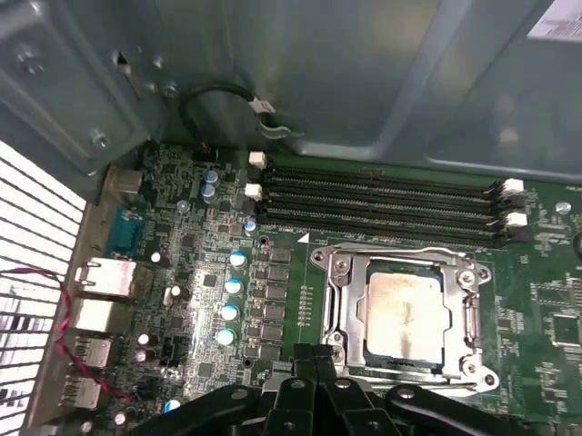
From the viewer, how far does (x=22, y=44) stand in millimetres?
102

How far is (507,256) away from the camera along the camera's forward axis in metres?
0.207

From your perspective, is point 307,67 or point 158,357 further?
point 158,357

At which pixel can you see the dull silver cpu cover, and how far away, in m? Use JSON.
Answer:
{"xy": [344, 304], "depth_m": 0.191}

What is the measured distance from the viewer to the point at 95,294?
0.171 meters

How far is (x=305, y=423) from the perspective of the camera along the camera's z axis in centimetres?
8.6

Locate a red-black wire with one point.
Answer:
(65, 305)

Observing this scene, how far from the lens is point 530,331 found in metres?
0.195

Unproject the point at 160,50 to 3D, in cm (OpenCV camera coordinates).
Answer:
(-5.5, -7.3, 15.3)

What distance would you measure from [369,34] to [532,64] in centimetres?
6.5

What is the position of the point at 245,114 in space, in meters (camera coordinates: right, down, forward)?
(-0.023, -0.057, 0.192)

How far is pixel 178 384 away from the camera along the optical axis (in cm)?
18.3

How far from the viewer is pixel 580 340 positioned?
0.194 m

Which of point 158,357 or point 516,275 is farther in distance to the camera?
point 516,275

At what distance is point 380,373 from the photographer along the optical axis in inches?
7.19

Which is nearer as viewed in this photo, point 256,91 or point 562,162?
point 256,91

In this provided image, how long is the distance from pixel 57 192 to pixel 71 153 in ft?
0.058

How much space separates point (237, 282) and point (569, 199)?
0.679 ft

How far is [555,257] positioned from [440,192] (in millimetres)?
75
